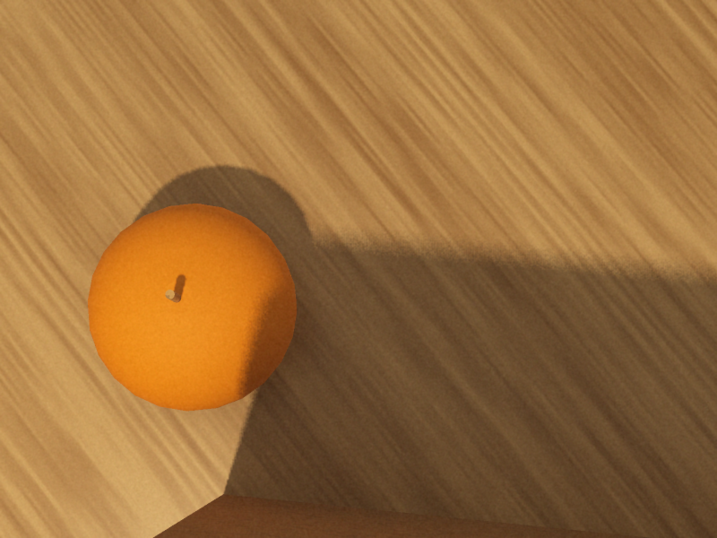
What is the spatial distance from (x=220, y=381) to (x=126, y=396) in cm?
5.9

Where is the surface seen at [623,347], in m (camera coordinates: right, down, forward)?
(0.085, 0.025, 0.350)

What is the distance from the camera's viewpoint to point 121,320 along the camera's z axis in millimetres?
300

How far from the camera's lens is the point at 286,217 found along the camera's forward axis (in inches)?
14.05

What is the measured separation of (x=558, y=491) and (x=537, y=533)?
0.091 ft

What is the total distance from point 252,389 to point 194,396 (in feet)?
0.064

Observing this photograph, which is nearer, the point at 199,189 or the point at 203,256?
the point at 203,256

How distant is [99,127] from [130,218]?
0.032 metres

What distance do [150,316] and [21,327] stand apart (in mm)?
77

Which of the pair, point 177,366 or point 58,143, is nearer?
point 177,366

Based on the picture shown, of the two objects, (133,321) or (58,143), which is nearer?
(133,321)

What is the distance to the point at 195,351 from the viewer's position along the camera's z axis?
0.979ft

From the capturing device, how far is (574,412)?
0.348m

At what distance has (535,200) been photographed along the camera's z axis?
0.356 metres

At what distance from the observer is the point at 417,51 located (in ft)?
1.191

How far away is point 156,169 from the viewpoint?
1.178 feet

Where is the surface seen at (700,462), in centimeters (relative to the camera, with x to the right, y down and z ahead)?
(10.8, 6.1, 34.6)

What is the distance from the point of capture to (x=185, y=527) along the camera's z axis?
0.840 ft

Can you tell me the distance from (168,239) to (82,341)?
0.227ft

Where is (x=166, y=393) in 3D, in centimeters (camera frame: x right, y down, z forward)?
(-5.4, 3.5, 30.7)

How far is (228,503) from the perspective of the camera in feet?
1.049
